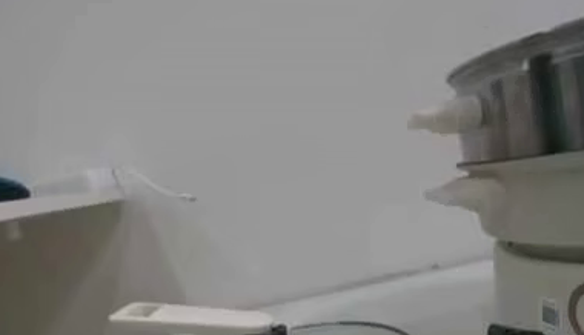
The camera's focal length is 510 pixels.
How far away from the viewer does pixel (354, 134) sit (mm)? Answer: Close to 720 mm.
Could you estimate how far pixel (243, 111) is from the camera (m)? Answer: The depth is 0.743 m.
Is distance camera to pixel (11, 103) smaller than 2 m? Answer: yes
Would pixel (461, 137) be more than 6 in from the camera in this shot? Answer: yes
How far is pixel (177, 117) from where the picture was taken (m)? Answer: I'd say 0.758 m.
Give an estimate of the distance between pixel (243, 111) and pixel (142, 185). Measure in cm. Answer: It's about 18.4 cm.
